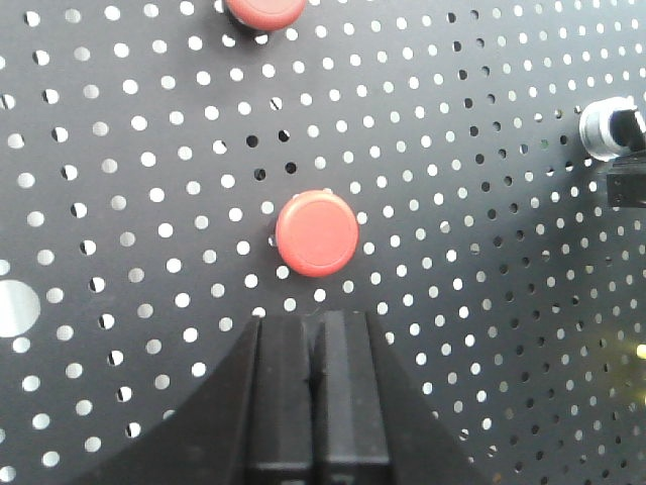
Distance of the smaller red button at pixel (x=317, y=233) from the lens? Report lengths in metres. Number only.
0.221
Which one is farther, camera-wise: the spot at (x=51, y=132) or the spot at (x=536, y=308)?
spot at (x=536, y=308)
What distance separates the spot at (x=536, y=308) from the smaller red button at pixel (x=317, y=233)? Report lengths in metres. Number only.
0.149
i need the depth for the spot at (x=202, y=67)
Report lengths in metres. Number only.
0.224
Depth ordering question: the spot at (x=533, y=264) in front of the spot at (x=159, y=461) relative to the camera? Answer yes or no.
No
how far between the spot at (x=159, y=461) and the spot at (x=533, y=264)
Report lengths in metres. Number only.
0.267
